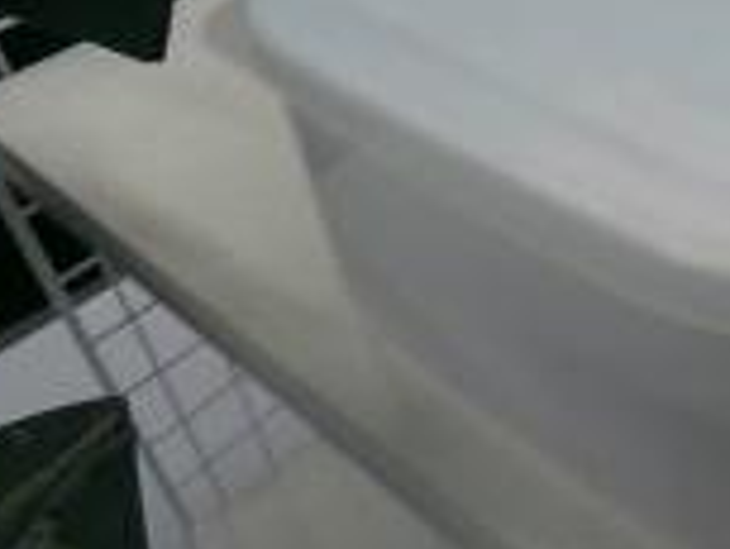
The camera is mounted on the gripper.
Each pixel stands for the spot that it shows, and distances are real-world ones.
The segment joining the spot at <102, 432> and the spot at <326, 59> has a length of 8.9 centimetres.
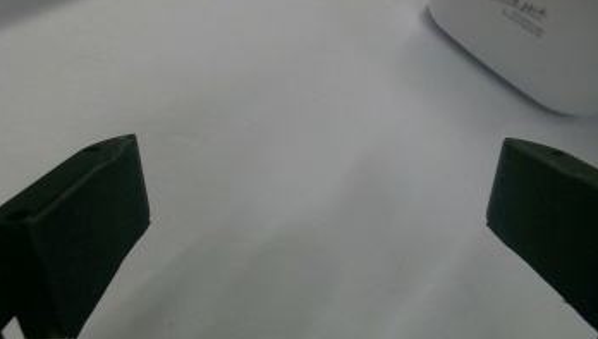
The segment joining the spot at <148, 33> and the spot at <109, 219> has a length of 12.6 centimetres.
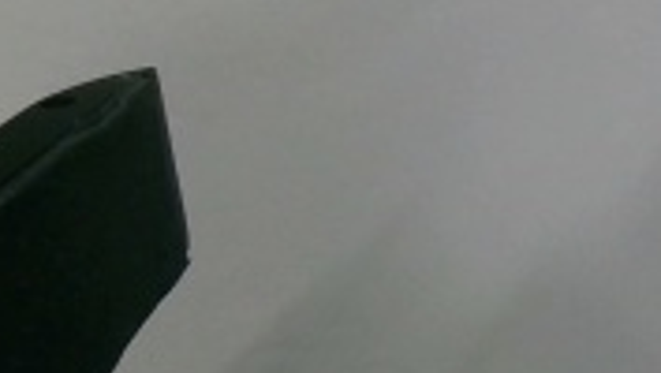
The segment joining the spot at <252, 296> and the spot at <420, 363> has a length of 2.9 centimetres.
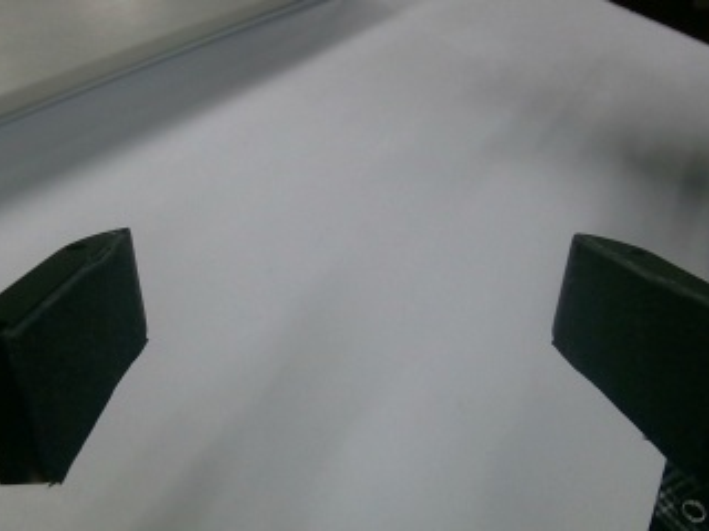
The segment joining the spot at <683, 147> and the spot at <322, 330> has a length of 31.1 centimetres.
